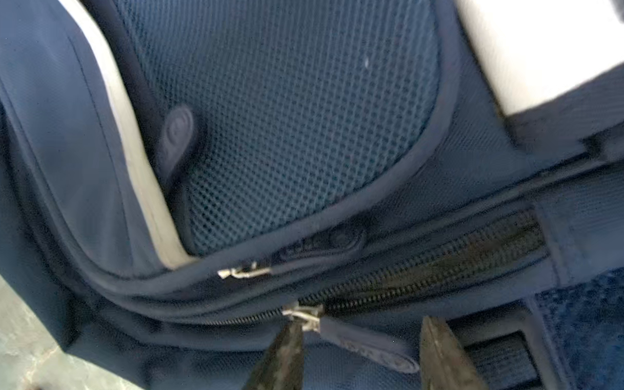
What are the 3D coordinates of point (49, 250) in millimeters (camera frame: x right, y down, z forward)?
(-116, 21, 177)

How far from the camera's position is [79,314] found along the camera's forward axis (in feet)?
0.585

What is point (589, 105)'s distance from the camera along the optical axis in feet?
0.213

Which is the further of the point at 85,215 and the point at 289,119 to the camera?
the point at 85,215

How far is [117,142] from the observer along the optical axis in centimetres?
11.8

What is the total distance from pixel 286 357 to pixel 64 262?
0.137 metres

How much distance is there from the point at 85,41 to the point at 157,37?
2.6cm

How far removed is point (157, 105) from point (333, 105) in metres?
0.063

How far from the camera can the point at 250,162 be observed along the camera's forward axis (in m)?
0.104

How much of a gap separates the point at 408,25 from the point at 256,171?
5.7cm

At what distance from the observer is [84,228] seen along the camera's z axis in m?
0.141

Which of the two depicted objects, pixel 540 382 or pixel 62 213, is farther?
pixel 62 213

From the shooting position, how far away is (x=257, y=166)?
103 mm

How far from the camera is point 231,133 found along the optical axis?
10.6 centimetres

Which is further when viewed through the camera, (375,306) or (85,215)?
(85,215)

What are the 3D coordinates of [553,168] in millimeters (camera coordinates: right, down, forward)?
(59, -6, 76)

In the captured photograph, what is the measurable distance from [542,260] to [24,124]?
19.1 centimetres

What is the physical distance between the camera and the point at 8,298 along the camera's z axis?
289 millimetres

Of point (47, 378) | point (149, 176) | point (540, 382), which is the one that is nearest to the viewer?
point (540, 382)

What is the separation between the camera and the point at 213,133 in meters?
0.108

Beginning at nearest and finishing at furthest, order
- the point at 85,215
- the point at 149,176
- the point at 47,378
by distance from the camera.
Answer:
the point at 149,176
the point at 85,215
the point at 47,378

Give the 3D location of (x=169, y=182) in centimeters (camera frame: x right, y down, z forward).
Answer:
(-4.4, -0.5, 11.6)

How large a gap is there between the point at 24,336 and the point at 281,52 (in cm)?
29.7
